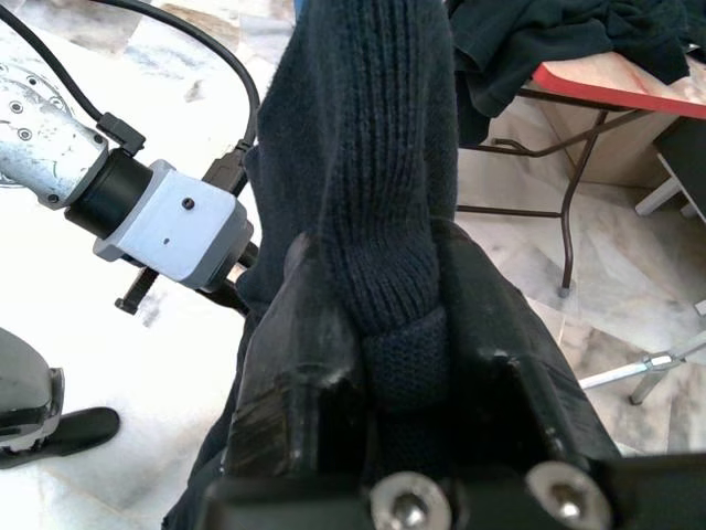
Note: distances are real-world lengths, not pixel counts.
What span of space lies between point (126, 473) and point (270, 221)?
32.87 inches

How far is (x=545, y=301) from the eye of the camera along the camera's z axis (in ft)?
4.056

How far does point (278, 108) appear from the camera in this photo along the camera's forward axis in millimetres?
107

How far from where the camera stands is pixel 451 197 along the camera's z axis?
0.312 feet

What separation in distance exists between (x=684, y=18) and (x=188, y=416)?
1.012 m

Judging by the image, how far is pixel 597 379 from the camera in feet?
2.963

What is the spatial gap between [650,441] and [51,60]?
4.491 ft

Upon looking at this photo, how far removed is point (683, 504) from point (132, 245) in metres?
0.243

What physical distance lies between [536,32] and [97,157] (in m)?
0.519

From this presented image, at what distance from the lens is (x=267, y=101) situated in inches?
4.38

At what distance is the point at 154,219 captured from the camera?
23.7cm

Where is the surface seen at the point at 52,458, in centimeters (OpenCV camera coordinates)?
(-51.6, 34.6, 76.5)

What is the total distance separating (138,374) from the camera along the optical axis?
2.849 ft

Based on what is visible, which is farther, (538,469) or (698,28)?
(698,28)

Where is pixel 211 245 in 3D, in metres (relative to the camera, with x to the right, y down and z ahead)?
(-0.072, -0.006, 0.227)

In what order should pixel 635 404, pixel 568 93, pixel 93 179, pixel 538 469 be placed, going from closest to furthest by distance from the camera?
pixel 538 469 < pixel 93 179 < pixel 568 93 < pixel 635 404

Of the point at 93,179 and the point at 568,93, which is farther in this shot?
the point at 568,93

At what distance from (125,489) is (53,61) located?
74.8 cm

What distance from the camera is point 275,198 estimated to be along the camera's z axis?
0.430 feet

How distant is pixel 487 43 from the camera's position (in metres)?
0.550

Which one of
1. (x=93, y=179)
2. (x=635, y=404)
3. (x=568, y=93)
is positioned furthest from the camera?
(x=635, y=404)

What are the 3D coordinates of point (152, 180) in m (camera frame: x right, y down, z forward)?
(-0.116, -0.045, 0.259)

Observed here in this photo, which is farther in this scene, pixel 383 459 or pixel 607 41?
pixel 607 41
